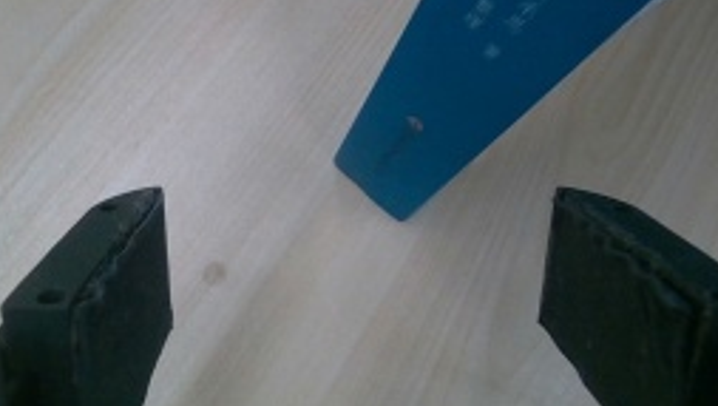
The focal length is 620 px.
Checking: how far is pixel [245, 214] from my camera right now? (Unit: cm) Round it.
~17 centimetres.
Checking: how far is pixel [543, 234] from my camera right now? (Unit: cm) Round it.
~19 centimetres.
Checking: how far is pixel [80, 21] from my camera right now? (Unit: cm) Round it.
~18 centimetres.
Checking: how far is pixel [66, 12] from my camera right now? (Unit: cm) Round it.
~18 centimetres.
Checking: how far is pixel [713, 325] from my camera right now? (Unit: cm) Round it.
~7 centimetres.
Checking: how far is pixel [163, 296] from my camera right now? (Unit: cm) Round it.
~9 centimetres.
